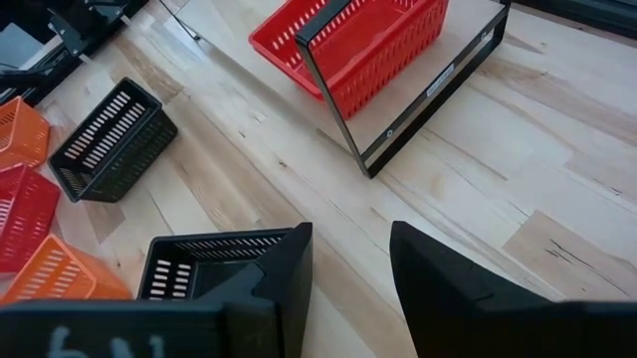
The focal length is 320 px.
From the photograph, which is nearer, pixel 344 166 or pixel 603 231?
pixel 603 231

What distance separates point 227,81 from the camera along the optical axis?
46.7 cm

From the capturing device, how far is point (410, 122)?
31.3cm

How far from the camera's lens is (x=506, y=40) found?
13.41 inches

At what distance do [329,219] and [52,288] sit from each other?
35.3 centimetres

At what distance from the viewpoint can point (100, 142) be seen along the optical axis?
0.434 m

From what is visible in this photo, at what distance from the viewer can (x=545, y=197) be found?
26.7 cm

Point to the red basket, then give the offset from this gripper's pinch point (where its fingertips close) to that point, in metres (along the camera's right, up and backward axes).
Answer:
[347,40], offset (0.018, 0.182, -0.264)

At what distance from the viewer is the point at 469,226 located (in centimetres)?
27.8

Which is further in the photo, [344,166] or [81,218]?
[81,218]

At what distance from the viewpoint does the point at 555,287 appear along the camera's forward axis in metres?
0.240

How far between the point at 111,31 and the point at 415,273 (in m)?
0.791

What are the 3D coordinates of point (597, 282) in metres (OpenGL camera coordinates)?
(0.199, -0.073, -0.233)

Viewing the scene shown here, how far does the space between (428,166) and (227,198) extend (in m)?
0.224

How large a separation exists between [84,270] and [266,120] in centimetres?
25.5

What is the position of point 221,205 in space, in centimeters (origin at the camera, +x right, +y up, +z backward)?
(-11.7, -2.7, -37.6)

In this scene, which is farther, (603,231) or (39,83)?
(39,83)

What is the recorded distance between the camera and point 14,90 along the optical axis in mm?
646
